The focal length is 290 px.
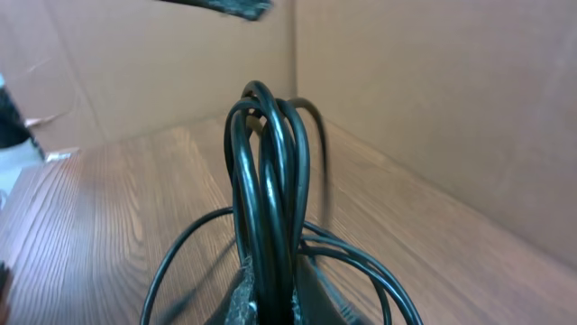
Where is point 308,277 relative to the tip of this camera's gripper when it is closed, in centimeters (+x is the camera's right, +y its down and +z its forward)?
(0.6, -0.5, -2.1)

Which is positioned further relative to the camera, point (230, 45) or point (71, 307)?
point (230, 45)

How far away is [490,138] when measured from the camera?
464 millimetres

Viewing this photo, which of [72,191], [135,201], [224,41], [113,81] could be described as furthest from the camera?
[224,41]

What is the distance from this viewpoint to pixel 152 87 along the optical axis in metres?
0.830

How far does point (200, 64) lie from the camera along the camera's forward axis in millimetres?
860

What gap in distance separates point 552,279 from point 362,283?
0.258 metres

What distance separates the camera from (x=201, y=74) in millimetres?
876

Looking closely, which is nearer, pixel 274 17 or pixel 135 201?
pixel 135 201

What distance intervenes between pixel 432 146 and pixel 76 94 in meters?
0.861

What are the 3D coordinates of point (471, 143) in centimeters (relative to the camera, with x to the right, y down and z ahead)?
(31.5, -3.1, 49.6)

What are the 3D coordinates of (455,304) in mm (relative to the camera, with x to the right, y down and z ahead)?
(223, 188, 381)

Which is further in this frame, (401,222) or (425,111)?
(425,111)

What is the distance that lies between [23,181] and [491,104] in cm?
100.8

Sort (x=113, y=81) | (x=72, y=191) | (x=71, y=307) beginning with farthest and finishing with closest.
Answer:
(x=113, y=81)
(x=72, y=191)
(x=71, y=307)

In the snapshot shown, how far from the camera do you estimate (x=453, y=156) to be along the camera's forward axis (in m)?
0.532

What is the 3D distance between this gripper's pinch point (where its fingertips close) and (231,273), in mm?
386

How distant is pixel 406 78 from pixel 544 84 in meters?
0.229

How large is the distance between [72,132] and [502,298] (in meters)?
0.996

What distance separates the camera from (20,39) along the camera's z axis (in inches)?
25.79

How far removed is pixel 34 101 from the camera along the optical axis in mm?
722

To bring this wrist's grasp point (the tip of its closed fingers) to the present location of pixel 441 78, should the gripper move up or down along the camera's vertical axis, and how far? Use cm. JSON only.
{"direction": "up", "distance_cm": 18.1}

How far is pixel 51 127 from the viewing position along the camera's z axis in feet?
2.513

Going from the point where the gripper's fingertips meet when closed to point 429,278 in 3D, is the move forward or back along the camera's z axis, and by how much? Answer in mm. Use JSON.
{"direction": "forward", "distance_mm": 320}

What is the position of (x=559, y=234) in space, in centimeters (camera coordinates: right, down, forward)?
(39.1, 10.4, 41.6)

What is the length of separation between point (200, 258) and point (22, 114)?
2.094 feet

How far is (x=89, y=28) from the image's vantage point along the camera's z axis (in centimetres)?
70.1
